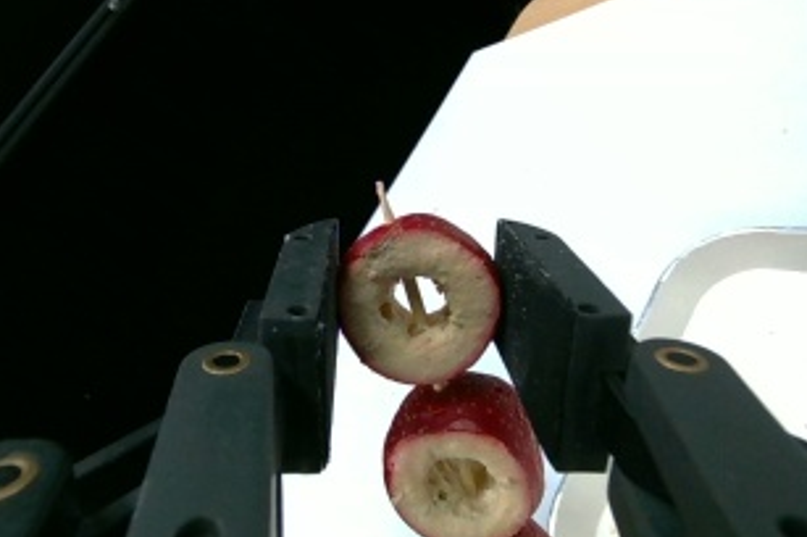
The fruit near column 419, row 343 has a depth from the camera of 8 cm.
